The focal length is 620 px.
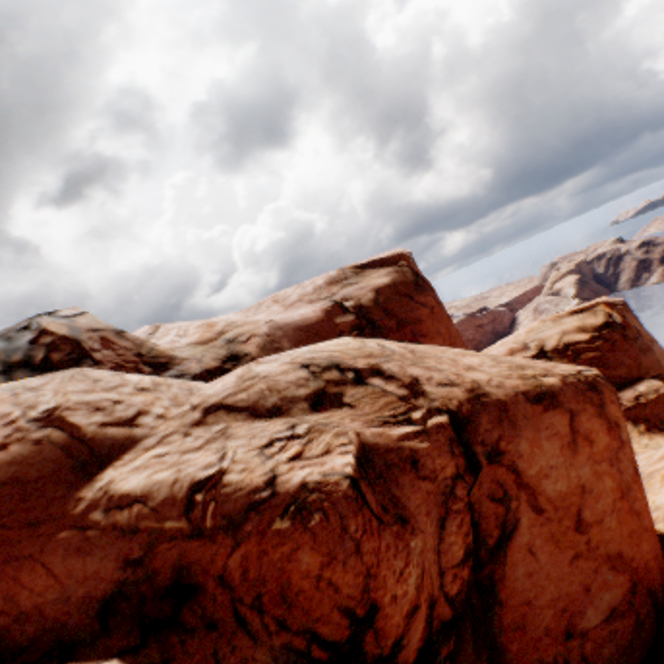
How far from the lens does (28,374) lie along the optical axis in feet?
60.4

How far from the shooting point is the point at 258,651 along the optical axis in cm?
1173

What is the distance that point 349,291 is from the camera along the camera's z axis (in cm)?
2649

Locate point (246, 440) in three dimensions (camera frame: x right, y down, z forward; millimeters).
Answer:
(-2018, 2683, 15104)

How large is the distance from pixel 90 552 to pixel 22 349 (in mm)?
8839

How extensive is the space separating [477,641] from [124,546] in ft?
29.7

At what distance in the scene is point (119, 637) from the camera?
38.6 ft

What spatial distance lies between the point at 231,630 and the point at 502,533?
7814 mm

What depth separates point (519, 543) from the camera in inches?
649

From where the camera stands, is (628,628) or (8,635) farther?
(628,628)

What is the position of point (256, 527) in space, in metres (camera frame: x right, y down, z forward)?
(-1.49, 4.01, 12.58)

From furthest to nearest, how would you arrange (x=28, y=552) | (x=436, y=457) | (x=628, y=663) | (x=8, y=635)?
(x=628, y=663) > (x=436, y=457) > (x=28, y=552) > (x=8, y=635)

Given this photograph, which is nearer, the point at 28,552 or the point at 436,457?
the point at 28,552

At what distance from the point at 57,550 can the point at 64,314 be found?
418 inches

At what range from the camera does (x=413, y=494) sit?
46.3 ft

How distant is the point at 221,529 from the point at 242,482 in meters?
1.12

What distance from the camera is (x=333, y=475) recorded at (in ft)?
43.7

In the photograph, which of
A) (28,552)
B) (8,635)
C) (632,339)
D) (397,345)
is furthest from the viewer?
(632,339)

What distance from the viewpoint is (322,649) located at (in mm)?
12087

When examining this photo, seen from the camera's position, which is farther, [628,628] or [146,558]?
[628,628]

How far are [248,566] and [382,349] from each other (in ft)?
32.0

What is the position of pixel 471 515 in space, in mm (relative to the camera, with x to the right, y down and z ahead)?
(3716, 4902, 16051)

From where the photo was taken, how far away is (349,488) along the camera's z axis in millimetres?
13063
